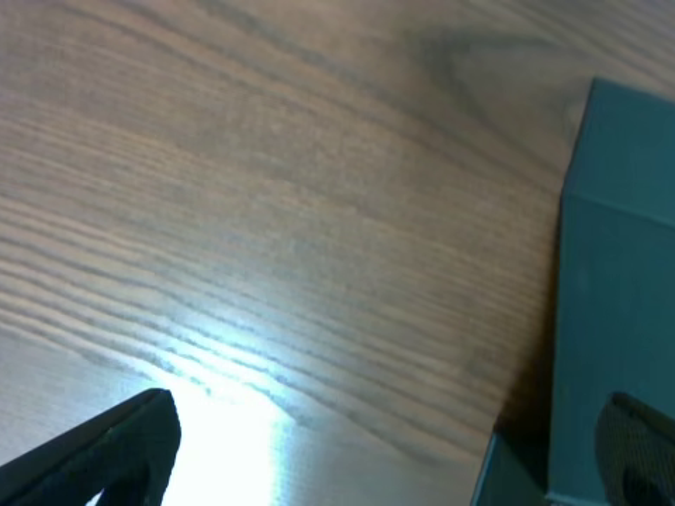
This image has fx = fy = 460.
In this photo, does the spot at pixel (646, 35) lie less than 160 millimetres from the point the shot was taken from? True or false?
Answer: false
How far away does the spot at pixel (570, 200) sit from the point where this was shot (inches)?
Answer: 11.3 inches
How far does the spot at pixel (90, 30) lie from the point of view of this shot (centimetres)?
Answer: 28.6 centimetres
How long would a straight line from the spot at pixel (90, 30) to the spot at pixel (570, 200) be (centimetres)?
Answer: 31.5 centimetres
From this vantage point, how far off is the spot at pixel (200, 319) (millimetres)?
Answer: 295 millimetres
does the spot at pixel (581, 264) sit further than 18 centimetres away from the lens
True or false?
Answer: true
